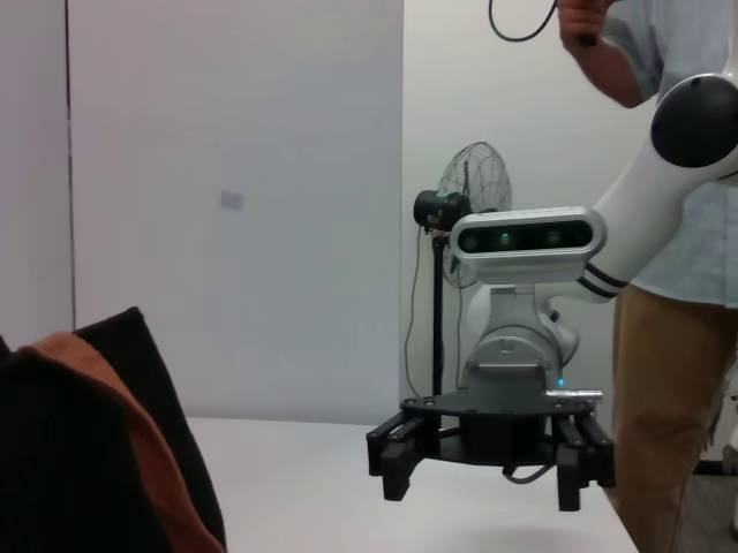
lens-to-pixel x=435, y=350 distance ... 2.7 m
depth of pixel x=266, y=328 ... 0.9 m
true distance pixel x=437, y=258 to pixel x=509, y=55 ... 0.8 m
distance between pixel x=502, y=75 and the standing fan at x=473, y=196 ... 0.4 m
